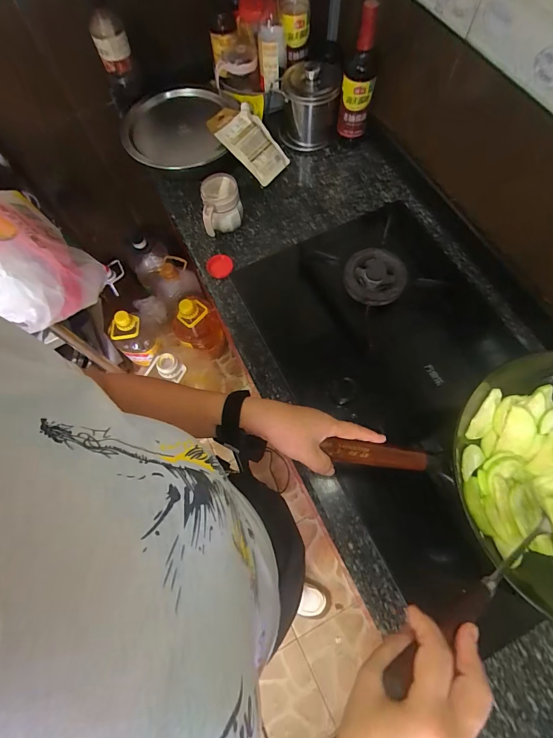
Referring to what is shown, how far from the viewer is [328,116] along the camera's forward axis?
834 mm

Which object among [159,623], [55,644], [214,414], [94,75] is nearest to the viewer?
[55,644]

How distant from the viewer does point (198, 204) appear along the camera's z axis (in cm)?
84.5

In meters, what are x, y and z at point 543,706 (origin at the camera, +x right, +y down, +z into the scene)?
(0.385, 0.487, 0.514)

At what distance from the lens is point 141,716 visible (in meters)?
0.16

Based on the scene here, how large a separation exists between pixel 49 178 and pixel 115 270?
36.9 centimetres

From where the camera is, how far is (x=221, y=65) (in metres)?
0.81

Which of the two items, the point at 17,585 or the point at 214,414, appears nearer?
the point at 17,585

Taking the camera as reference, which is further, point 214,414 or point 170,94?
point 170,94

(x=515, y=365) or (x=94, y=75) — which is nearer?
(x=515, y=365)

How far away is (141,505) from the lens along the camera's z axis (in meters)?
0.21

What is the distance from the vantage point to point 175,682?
0.584ft

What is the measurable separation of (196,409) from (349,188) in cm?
72.6

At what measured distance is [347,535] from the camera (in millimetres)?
598

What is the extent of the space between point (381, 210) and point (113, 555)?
0.83m

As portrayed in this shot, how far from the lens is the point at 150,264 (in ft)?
4.53

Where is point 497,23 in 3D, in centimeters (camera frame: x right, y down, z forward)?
(32.8, -51.3, 51.4)

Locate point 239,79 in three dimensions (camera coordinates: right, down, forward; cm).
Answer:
(-9.1, -71.0, 84.4)

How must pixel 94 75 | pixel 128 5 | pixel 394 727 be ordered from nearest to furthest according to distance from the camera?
1. pixel 394 727
2. pixel 128 5
3. pixel 94 75

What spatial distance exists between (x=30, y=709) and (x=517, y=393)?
61.6 cm

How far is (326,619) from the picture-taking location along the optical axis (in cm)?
118.2

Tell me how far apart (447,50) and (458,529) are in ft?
2.92

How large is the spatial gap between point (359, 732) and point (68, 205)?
164.6 centimetres
